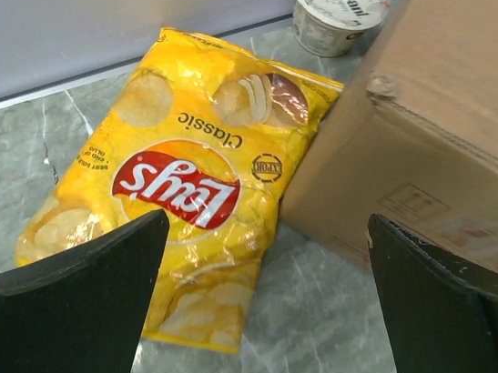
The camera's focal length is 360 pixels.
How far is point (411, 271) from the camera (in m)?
0.099
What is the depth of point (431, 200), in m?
0.154
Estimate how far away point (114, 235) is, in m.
0.112
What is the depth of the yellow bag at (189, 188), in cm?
25.7
